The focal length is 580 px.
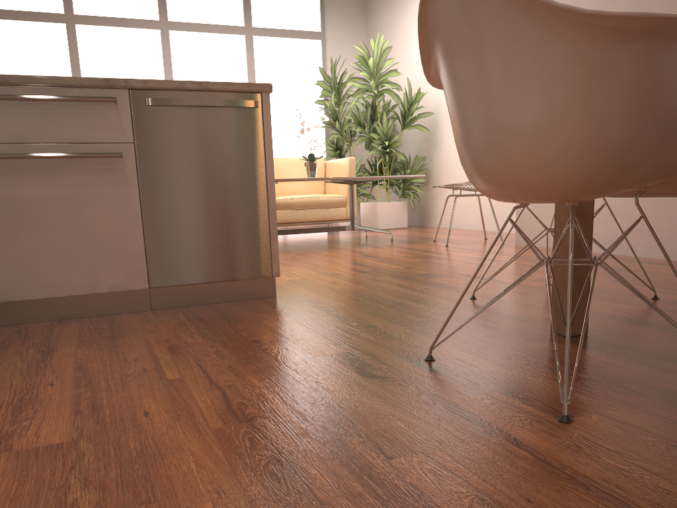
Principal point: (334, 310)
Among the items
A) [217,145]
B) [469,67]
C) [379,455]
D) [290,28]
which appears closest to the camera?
[379,455]

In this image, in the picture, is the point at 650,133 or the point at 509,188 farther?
the point at 509,188

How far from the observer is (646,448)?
1.00 m

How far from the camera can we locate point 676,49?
1.03m

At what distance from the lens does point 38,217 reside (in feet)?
7.13

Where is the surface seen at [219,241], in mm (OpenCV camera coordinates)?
(-478, -288, 2441)

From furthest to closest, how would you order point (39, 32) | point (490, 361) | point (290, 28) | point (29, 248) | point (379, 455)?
point (290, 28)
point (39, 32)
point (29, 248)
point (490, 361)
point (379, 455)

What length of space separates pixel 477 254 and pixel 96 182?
254 centimetres

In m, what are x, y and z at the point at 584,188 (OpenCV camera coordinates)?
(0.50, -0.24, 1.15)

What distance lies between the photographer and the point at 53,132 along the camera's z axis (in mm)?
2147

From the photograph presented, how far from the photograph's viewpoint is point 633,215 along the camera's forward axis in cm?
348

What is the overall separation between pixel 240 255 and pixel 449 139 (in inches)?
178

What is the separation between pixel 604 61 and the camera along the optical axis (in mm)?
1027

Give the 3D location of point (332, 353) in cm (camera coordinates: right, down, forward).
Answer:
(0, 12, 166)

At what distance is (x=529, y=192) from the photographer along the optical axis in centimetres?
121

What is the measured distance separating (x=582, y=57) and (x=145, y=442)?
3.48 ft

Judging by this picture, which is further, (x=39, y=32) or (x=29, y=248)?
(x=39, y=32)

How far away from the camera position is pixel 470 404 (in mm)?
1232

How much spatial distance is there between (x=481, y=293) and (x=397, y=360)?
106 cm

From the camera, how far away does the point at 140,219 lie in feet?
7.59

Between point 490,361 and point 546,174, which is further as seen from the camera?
point 490,361

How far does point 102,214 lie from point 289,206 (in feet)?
12.3

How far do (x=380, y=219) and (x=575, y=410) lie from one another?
5.56 meters
